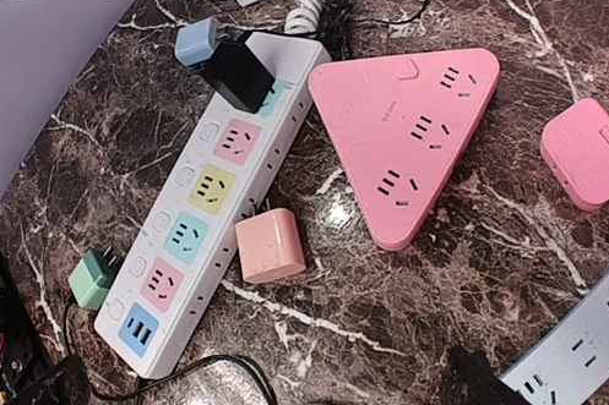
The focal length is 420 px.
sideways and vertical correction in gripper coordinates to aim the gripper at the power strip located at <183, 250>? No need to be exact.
62 mm to the left and 100 mm down
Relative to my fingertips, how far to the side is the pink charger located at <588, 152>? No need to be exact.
204 mm to the right
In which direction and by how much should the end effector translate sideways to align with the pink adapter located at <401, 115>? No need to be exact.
88 mm to the right
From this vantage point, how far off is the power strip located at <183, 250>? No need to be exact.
Approx. 309 mm
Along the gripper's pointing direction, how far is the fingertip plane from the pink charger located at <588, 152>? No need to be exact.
Approx. 132 mm
